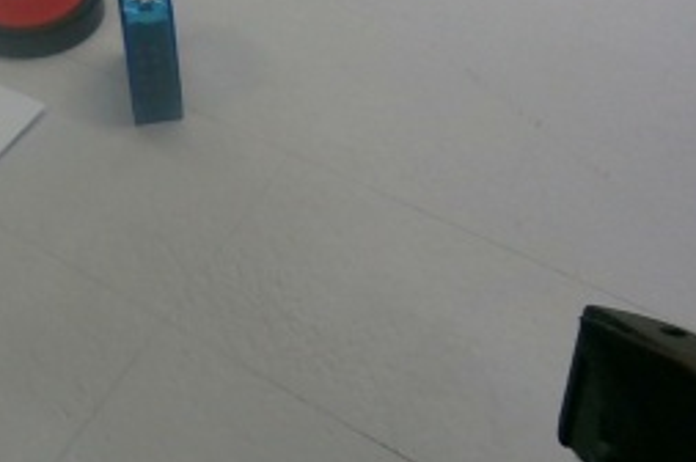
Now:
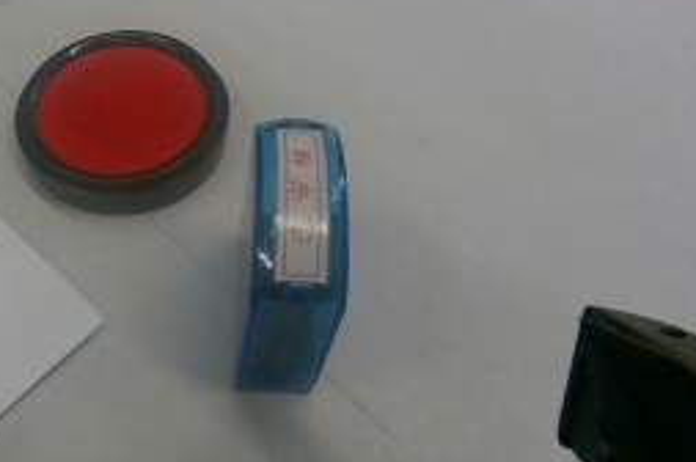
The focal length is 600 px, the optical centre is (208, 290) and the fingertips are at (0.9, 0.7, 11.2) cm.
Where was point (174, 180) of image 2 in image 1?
[74, 21]
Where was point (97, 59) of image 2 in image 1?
out of view
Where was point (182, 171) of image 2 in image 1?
[79, 16]
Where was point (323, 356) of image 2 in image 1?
[176, 68]
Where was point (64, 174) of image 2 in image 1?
out of view
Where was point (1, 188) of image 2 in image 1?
out of view
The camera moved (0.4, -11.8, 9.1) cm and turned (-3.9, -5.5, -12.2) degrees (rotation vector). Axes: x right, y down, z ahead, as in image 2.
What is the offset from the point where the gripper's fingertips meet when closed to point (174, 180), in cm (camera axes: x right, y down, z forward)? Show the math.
Same point in image 1: (74, 21)
Lens distortion: small
Without the rotation = (74, 21) rotated by (3.9, 5.5, 12.2) degrees = (195, -43)
Parallax in y = -43 - 180 = -223 px
Pixels from centre = -43 - 290 = -333 px
Depth = (focal length × move down - pixels from centre × move ahead) / parallax = (600 × (-11.8) - (-333) × 9.1) / (-223) = (-7080 - (-3030.3)) / (-223) = -4049.7 / (-223) = 18.2 cm
Right of the camera = (x - centre x) × depth / focal length = (174 - 208) × 18.2 / 600 = -1.0 cm
Down from the camera = (y - centre y) × depth / focal length = (180 - 290) × 18.2 / 600 = -3.3 cm
Offset = (right, down, depth) - fingertips = (-1.0, -3.3, 18.2) - (0.9, 0.7, 11.2) = (-1.9, -4.0, 7.0) cm
Between the fingers? no
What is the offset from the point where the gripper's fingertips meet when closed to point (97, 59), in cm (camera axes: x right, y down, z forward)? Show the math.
Same point in image 1: out of view, so can't triangulate
Depth ≈ 20.4 cm
Right of the camera = (x - centre x) × depth / focal length = (97 - 208) × 20.4 / 600 = -3.8 cm
Down from the camera = (y - centre y) × depth / focal length = (59 - 290) × 20.4 / 600 = -7.9 cm
Offset = (right, down, depth) - fingertips = (-3.8, -7.9, 20.4) - (0.9, 0.7, 11.2) = (-4.7, -8.6, 9.2) cm
Between the fingers? no
